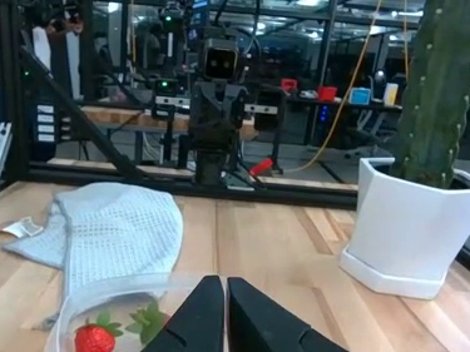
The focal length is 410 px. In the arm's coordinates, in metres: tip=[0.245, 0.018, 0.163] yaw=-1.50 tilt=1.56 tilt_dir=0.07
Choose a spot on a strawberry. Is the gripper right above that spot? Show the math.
Strawberry: at (94, 336)
Going straight down, the gripper lands: below the picture
Offset right in the picture ≈ -0.077 m
Offset up in the picture ≈ 0.167 m
Picture right, in the arm's axes = (cos(yaw), sin(yaw)) = (cos(-1.50), sin(-1.50)) = (0.071, -0.997)
Picture up, in the arm's axes = (-sin(yaw), cos(yaw)) = (0.997, 0.071)
Move = offset right × picture right + offset up × picture up = -0.077 × (0.071, -0.997) + 0.167 × (0.997, 0.071) = (0.161, 0.089) m
Target = tip + move = (0.245, 0.018) + (0.161, 0.089) = (0.406, 0.107) m
Distance to move = √(0.161² + 0.089²) = 0.184 m
Lined up (within 0.02 m)? 0.184 ≥ 0.02, so no
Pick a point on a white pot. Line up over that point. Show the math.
White pot: at (417, 218)
Going straight down, the gripper lands: below the picture
Offset right in the picture ≈ 0.226 m
Offset up in the picture ≈ 0.299 m
Picture right, in the arm's axes = (cos(yaw), sin(yaw)) = (cos(-1.50), sin(-1.50)) = (0.071, -0.997)
Picture up, in the arm's axes = (-sin(yaw), cos(yaw)) = (0.997, 0.071)
Move = offset right × picture right + offset up × picture up = 0.226 × (0.071, -0.997) + 0.299 × (0.997, 0.071) = (0.314, -0.204) m
Target = tip + move = (0.245, 0.018) + (0.314, -0.204) = (0.559, -0.186) m
Distance to move = √(0.314² + (-0.204)²) = 0.374 m
Lined up before moving (within 0.02 m)? 0.374 ≥ 0.02, so no
